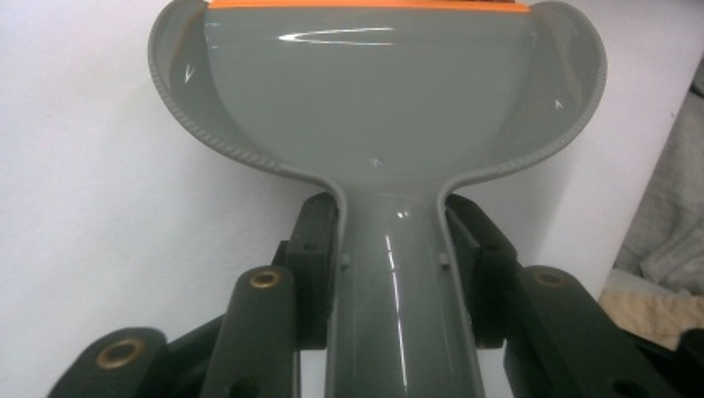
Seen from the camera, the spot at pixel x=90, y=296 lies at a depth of 15.8cm.
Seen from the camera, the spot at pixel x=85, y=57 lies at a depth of 23.3cm.
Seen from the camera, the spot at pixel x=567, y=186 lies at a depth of 19.5cm.
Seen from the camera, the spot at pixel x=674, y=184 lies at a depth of 33.6cm.
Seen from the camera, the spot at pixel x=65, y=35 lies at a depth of 24.3cm.
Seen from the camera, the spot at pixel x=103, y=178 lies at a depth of 18.8cm.
